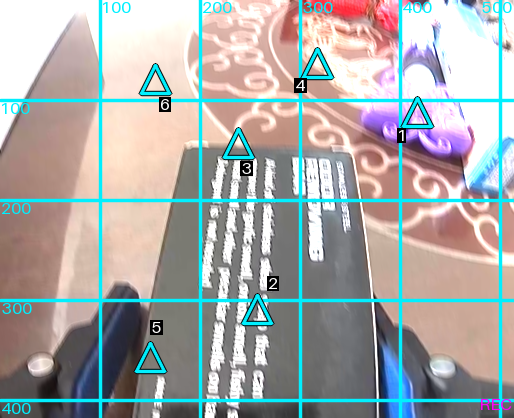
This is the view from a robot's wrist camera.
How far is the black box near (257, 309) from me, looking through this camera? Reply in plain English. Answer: The camera is 3.8 inches from the black box near (257, 309).
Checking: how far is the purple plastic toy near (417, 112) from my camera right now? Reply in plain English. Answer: Looks like 6.4 inches.
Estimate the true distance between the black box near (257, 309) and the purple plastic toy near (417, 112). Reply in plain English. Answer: It comes to 5.0 inches.
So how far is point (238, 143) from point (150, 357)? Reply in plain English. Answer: It comes to 4.4 inches.
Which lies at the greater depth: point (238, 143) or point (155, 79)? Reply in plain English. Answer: Point (155, 79).
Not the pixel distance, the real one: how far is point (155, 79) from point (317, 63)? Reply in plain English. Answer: ~3.9 inches
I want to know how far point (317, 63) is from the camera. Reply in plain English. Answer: I'd estimate 8.4 inches.
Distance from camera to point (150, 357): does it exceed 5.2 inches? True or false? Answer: False.
